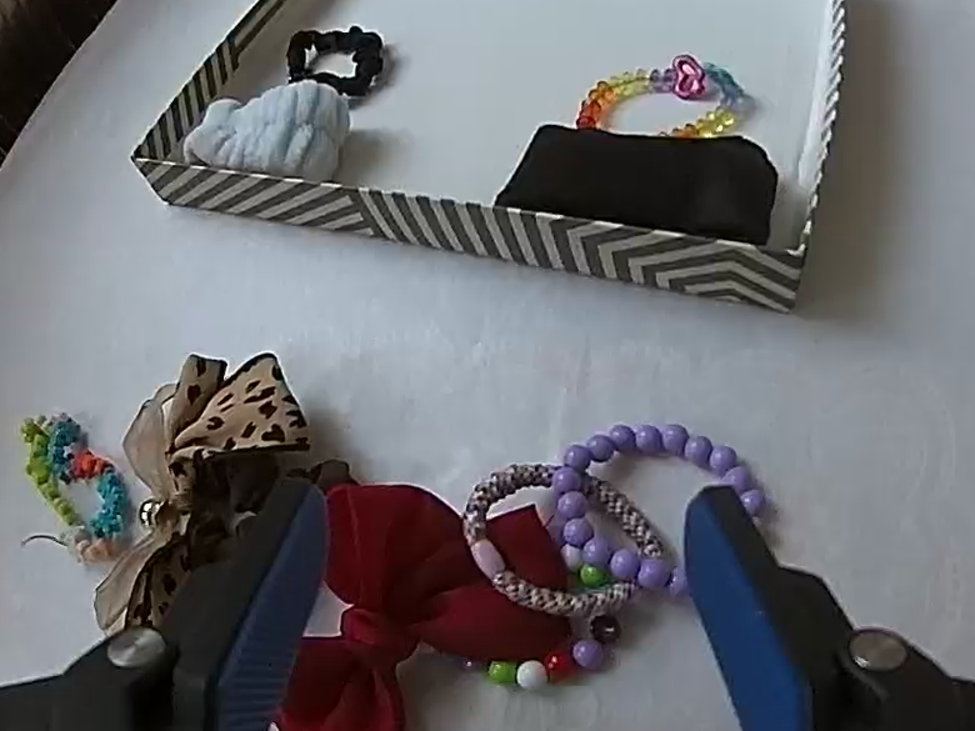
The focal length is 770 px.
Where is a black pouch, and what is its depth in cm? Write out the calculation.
Pixel: (646, 191)
Edges: (521, 157), (776, 195)
Size in pixels = sqrt((776 - 521)^2 + (195 - 157)^2) = 258 px
True size ≈ 10.4 cm
Depth = focal length * true size / size in pixels = 770 * 10.4 / 258 = 31.0 cm
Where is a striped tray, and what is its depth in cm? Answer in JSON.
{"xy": [534, 229], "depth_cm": 28.6}
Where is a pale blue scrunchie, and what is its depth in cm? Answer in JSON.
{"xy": [278, 135], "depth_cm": 34.5}
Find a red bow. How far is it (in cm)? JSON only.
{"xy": [396, 635], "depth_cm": 21.5}
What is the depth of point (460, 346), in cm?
29.8
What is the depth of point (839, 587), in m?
0.214
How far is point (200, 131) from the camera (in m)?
0.361
